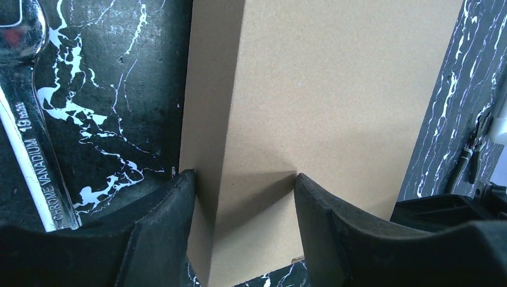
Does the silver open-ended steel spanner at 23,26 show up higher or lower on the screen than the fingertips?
In the image, the silver open-ended steel spanner at 23,26 appears higher than the fingertips.
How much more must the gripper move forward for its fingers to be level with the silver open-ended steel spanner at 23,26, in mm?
Around 30 millimeters forward.
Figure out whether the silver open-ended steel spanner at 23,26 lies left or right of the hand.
Left for the silver open-ended steel spanner at 23,26.
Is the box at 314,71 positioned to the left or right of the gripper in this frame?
Right!
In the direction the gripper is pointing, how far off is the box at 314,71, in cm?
Close to 2.9 centimeters.
